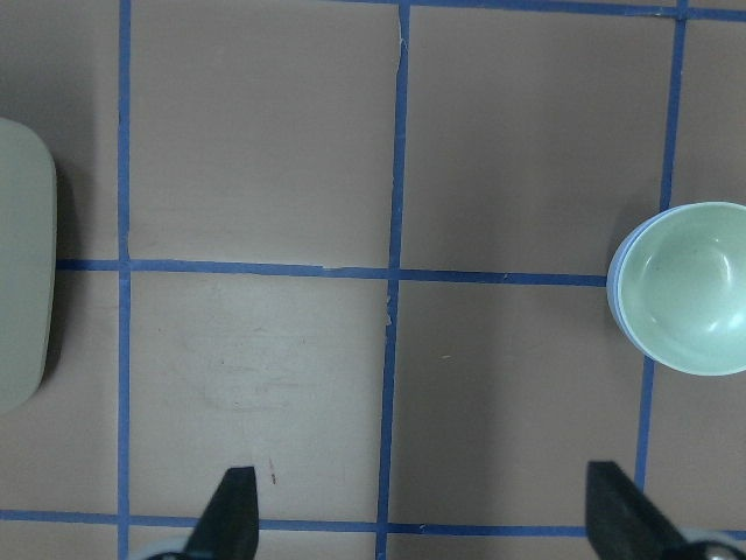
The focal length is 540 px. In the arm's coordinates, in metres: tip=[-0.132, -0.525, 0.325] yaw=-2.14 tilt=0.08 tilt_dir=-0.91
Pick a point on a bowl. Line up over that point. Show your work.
Bowl: at (677, 271)
Where the gripper would land: (383, 331)
Offset right in the picture ~ 0.264 m
Offset up in the picture ~ 0.049 m
Picture right, in the arm's axes = (cos(yaw), sin(yaw)) = (cos(-2.14), sin(-2.14)) = (-0.539, -0.842)
Picture up, in the arm's axes = (-sin(yaw), cos(yaw)) = (0.842, -0.539)
Move = offset right * picture right + offset up * picture up = 0.264 * (-0.539, -0.842) + 0.049 * (0.842, -0.539) = (-0.101, -0.249) m
New position = tip + move = (-0.132, -0.525) + (-0.101, -0.249) = (-0.233, -0.774) m
Distance to move = sqrt((-0.101)**2 + (-0.249)**2) = 0.269 m
Lined up before moving (within 0.02 m)? 0.269 >= 0.02, so no
